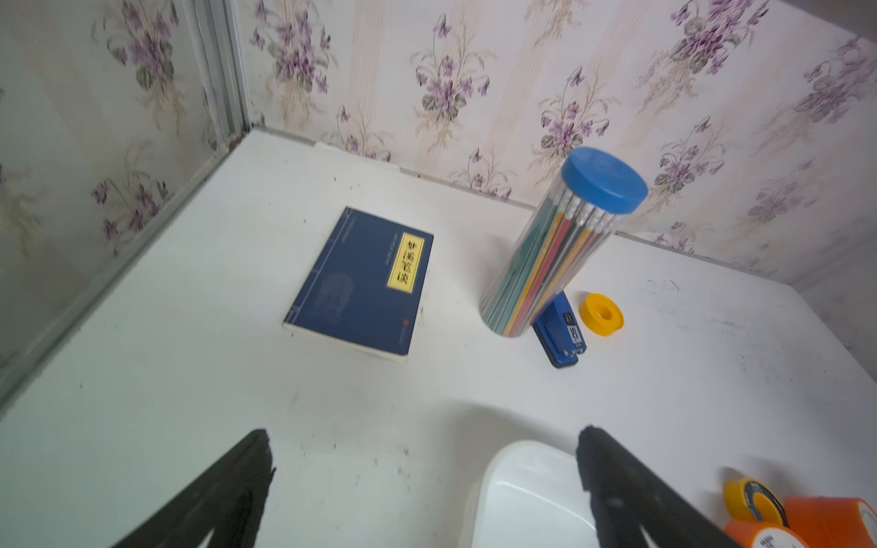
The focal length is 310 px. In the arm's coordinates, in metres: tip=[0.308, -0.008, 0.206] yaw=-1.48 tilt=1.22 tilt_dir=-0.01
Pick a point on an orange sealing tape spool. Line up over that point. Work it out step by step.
Orange sealing tape spool: at (601, 314)
Spot straight below the gripper: (364, 517)
Gap right in the picture ≈ 0.297 m
Gap up in the picture ≈ 0.221 m
Picture right, in the arm's axes = (cos(yaw), sin(yaw)) = (cos(-1.48), sin(-1.48)) = (0.091, -0.996)
Picture up, in the arm's axes = (-sin(yaw), cos(yaw)) = (0.996, 0.091)
Move = gap right × picture right + gap up × picture up = 0.297 × (0.091, -0.996) + 0.221 × (0.996, 0.091) = (0.247, -0.276) m
New position = tip + move = (0.308, -0.008) + (0.247, -0.276) = (0.555, -0.284) m
Length of the move = √(0.247² + (-0.276)²) = 0.370 m
Lined up already (within 0.02 m)? 0.370 ≥ 0.02, so no
